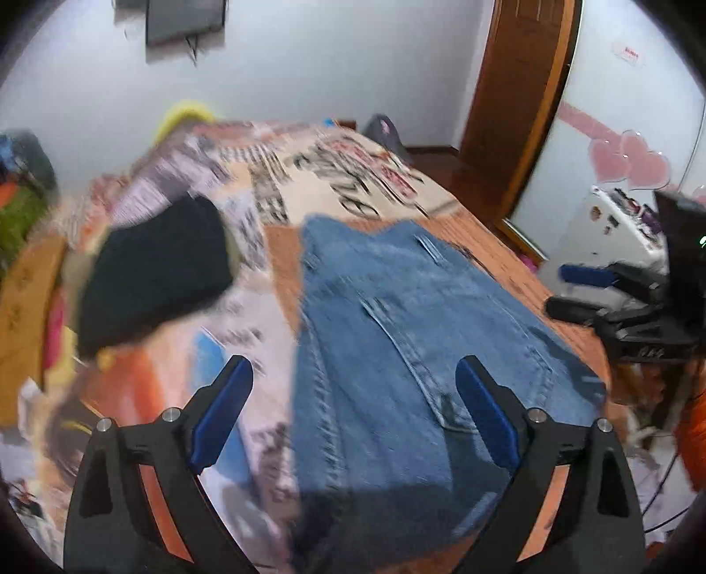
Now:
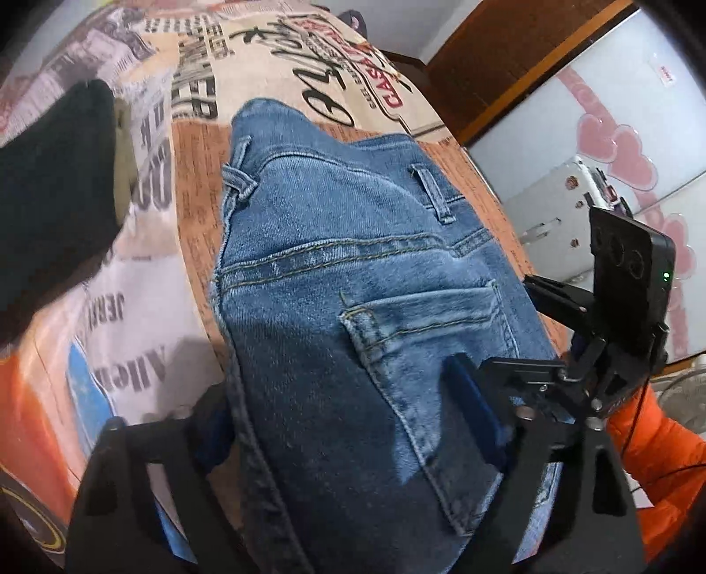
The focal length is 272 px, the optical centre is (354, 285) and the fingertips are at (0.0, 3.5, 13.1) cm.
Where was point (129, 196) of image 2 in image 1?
[239, 263]
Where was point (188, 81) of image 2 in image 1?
[264, 198]
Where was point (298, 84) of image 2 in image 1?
[335, 195]
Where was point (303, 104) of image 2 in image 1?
[341, 208]
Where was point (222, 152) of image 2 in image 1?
[295, 242]
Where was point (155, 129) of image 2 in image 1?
[251, 229]
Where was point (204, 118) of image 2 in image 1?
[281, 224]
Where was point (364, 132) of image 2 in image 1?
[386, 220]
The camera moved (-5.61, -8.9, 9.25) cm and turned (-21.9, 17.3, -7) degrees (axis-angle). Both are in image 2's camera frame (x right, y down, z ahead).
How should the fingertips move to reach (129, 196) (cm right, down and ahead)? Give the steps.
Match in image 1: (239, 263)
Lens distortion: too large to triangulate
Depth ~ 12.8 cm
Right of the camera ~ -15.1 cm
Down from the camera ~ -5.9 cm
From the fingertips = (right, down, depth) - fingertips = (-15.1, -5.9, 12.8) - (0.0, 3.5, 13.1) = (-15.1, -9.4, -0.3) cm
Would closing now pinch that exact spot? no
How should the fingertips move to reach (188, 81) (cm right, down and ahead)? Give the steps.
Match in image 1: (264, 198)
Lens distortion: too large to triangulate
Depth ~ 16.0 cm
Right of the camera ~ -15.2 cm
Down from the camera ~ -18.7 cm
From the fingertips = (right, down, depth) - fingertips = (-15.2, -18.7, 16.0) - (0.0, 3.5, 13.1) = (-15.2, -22.2, 2.9) cm
Would closing now pinch that exact spot? no
